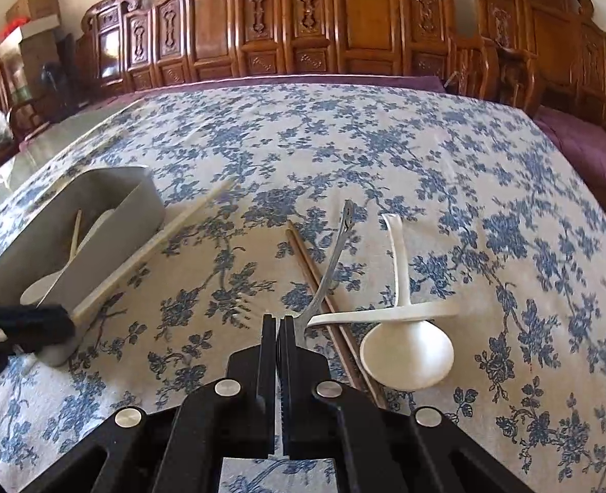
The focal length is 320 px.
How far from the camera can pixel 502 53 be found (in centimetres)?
61.2

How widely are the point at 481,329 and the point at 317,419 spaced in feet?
0.56

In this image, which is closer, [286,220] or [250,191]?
[286,220]

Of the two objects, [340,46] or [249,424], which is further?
[340,46]

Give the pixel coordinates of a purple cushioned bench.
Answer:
(597,153)

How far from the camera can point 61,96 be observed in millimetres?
1311

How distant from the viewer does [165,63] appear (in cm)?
129.6

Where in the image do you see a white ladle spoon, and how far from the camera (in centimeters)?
(408, 353), 17.4 centimeters

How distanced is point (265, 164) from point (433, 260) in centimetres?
22.5

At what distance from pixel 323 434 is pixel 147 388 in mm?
157

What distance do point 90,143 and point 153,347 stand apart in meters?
0.56

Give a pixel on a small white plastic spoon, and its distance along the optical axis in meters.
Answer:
(381, 312), 0.195 meters

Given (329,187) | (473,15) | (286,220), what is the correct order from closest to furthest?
1. (286,220)
2. (329,187)
3. (473,15)

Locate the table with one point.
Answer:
(381,157)

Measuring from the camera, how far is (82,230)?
0.964 feet

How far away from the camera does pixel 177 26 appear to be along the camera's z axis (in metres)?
1.18

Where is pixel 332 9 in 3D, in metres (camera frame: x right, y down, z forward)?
(0.141, -0.952, 1.012)

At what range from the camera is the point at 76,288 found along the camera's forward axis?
0.19m

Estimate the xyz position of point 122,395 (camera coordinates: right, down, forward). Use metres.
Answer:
(-0.117, 0.099, 0.167)

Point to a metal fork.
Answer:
[330, 260]

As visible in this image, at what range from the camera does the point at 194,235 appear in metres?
0.28

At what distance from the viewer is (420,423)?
2.52 inches
